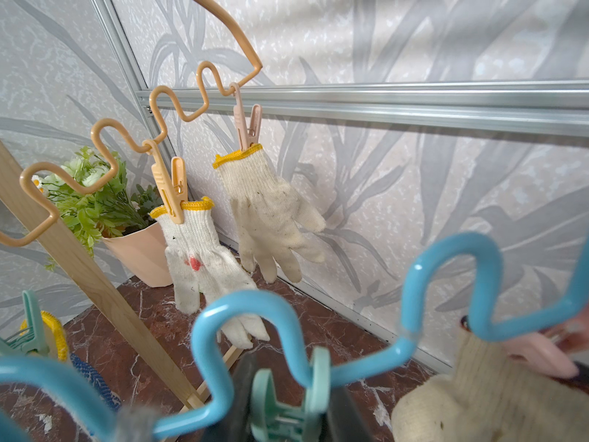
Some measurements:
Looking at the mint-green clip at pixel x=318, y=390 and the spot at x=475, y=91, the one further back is the spot at x=475, y=91.
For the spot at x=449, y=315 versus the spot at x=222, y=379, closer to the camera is the spot at x=222, y=379.
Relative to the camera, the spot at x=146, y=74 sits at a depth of 23 inches.
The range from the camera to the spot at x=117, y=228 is 21 inches.
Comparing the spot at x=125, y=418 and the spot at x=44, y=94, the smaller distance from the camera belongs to the spot at x=125, y=418.
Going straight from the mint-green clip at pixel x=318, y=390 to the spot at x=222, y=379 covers 1 inch.
